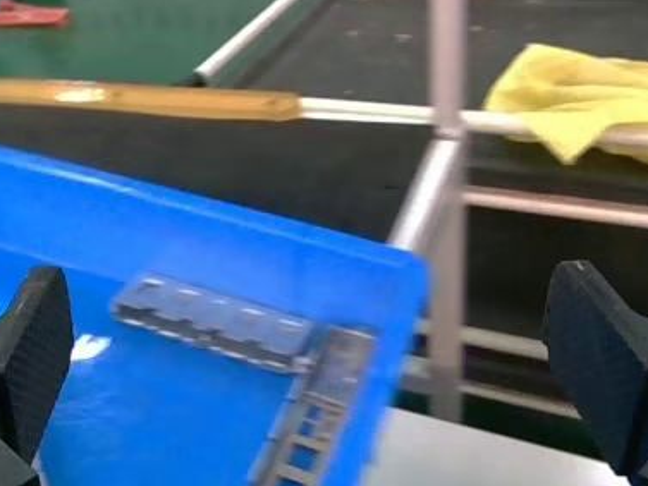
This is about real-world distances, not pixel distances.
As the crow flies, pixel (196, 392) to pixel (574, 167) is 26.9 inches.
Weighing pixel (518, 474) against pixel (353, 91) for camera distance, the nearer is pixel (518, 474).
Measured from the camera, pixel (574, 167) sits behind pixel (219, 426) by 22.0 inches.
